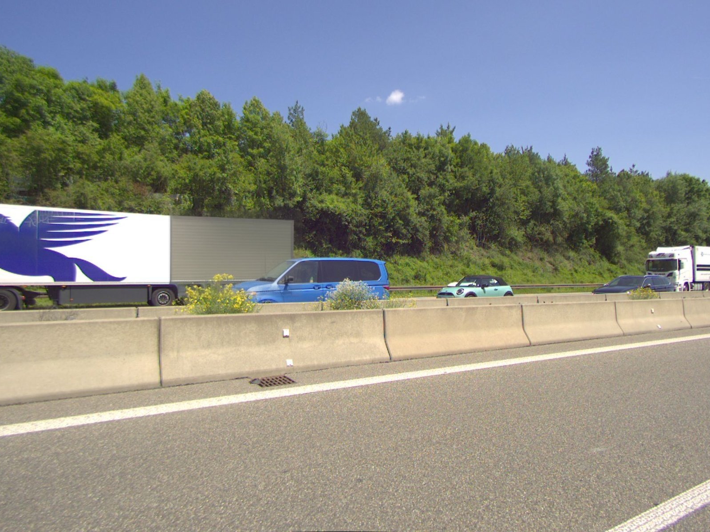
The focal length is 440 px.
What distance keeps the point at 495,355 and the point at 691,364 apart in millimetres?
3096

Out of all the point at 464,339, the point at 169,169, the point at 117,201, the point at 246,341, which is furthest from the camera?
the point at 169,169

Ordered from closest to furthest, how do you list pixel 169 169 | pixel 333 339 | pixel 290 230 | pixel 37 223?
1. pixel 333 339
2. pixel 37 223
3. pixel 290 230
4. pixel 169 169

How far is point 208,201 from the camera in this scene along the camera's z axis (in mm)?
35435

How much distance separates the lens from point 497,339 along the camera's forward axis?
8551 mm

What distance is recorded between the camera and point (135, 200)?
99.4 ft

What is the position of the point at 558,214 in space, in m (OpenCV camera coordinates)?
(25.91, -6.26, 56.36)

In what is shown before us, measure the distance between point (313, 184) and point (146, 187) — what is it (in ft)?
46.2

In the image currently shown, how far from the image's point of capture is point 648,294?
45.6 ft

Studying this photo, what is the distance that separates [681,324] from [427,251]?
108 ft

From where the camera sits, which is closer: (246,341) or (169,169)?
(246,341)

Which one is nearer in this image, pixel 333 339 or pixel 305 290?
pixel 333 339

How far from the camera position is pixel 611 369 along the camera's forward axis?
676 centimetres

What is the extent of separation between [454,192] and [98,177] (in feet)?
116

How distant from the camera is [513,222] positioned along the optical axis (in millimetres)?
54283

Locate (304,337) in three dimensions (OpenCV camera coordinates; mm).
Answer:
(-767, 1038, 6579)

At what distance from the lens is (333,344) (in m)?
6.76

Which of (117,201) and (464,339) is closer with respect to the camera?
(464,339)

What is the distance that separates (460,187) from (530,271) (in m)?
11.9

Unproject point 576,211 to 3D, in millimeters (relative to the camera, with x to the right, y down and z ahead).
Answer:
(28370, -6705, 56867)

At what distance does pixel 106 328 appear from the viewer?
5.22 m

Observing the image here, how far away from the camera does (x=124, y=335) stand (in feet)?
17.3

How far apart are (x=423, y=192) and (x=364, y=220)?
7208 mm
